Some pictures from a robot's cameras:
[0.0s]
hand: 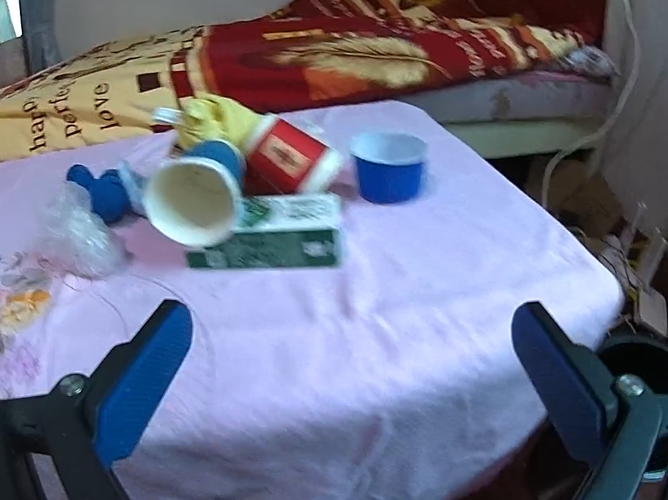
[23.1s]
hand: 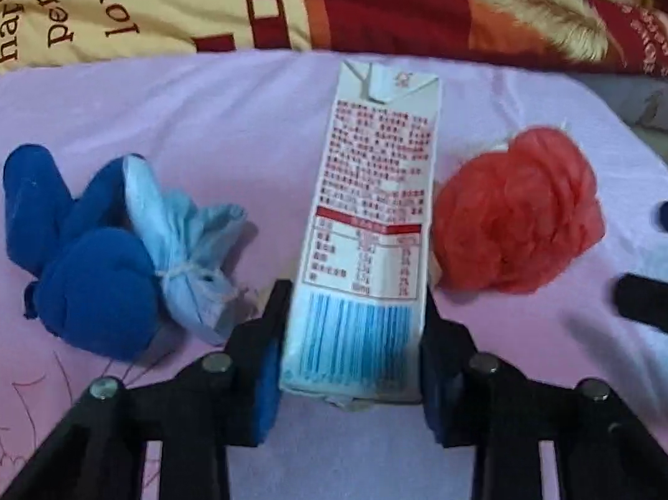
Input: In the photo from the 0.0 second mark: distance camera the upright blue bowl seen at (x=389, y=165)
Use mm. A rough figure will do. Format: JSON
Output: {"value_mm": 352}
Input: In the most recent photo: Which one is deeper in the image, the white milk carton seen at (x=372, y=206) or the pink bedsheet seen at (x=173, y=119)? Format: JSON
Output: {"value": "pink bedsheet"}
